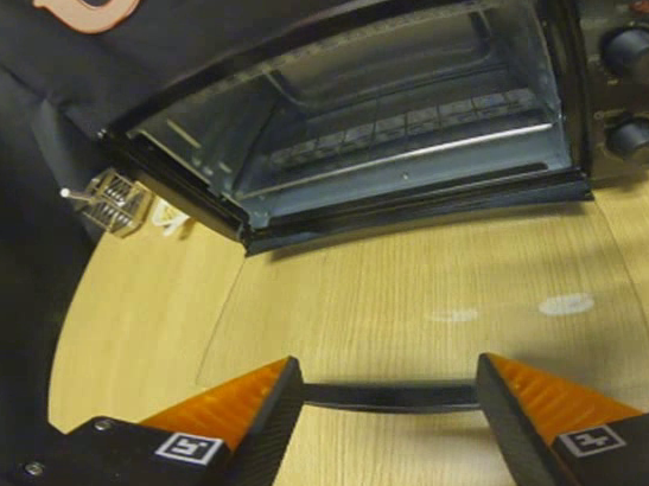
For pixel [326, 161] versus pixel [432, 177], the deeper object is pixel [326, 161].
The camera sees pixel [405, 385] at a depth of 24.5 cm.
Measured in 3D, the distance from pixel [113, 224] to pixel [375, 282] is 60.1 cm.
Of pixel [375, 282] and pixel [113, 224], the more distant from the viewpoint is pixel [113, 224].
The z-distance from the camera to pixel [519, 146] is 24.4 cm.
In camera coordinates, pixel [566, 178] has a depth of 21.6 cm.
